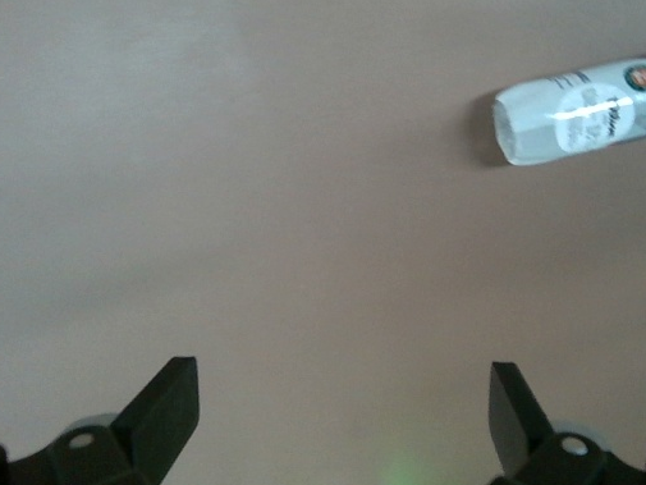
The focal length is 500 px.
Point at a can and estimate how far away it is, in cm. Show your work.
Pixel: (583, 110)
Endpoints: (618, 60), (636, 138)
Size in the image = sqrt((636 - 618)**2 + (138 - 60)**2) = 80 px
Physical size ~ 7.2 cm
Distance from the camera = focal length * physical size / size in the image = 500 * 7.2 / 80 = 45.0 cm
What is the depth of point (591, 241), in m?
0.545
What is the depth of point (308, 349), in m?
0.570
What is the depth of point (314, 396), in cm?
59.0
